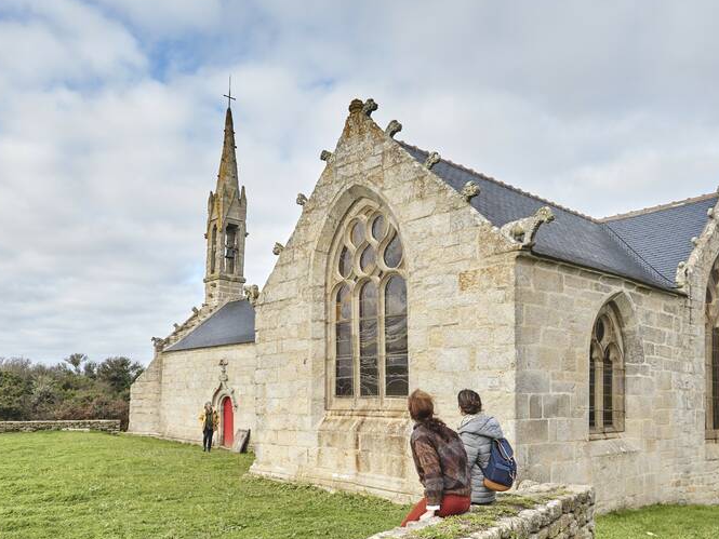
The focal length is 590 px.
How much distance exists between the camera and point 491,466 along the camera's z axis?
17.7 feet

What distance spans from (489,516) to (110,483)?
9048 millimetres

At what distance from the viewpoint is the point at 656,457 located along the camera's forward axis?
10.9m

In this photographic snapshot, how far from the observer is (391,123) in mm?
10974

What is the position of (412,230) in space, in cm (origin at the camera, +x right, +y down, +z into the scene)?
(91, -66, 1018)

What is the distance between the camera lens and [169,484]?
11492 millimetres

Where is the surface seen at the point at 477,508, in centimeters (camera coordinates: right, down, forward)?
(107, 217, 527)

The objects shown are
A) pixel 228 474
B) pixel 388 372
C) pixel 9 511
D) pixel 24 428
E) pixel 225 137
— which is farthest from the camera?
pixel 225 137

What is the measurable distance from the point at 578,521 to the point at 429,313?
4.18m

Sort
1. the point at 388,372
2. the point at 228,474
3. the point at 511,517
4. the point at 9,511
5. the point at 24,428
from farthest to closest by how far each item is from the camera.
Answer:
1. the point at 24,428
2. the point at 228,474
3. the point at 388,372
4. the point at 9,511
5. the point at 511,517

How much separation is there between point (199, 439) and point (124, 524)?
654 inches

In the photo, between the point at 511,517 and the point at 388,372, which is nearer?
the point at 511,517

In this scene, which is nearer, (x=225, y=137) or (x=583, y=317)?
(x=583, y=317)

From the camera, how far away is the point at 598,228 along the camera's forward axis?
14530mm

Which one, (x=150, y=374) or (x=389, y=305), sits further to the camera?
(x=150, y=374)

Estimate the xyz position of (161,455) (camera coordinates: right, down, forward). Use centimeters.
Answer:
(-587, 552, 1726)

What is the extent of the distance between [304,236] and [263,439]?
438 cm

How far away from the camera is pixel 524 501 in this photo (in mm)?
5635

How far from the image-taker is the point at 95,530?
298 inches

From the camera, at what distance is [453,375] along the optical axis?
9182mm

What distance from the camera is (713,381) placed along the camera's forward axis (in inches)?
511

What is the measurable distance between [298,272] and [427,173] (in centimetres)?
371

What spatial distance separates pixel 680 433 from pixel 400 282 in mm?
6365
